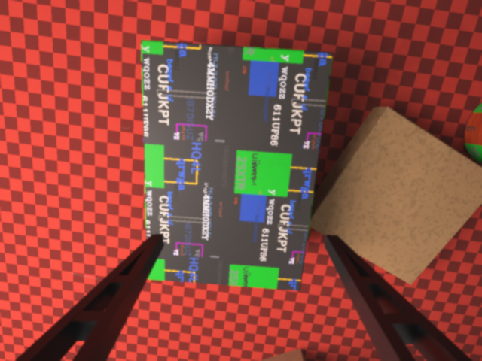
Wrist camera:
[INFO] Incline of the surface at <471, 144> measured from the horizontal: 90°
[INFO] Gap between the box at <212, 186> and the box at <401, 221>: 0.7 cm
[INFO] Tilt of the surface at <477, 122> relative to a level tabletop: 90°
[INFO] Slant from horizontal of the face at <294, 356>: 90°
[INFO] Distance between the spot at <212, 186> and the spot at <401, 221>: 14.1 cm
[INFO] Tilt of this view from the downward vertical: 14°
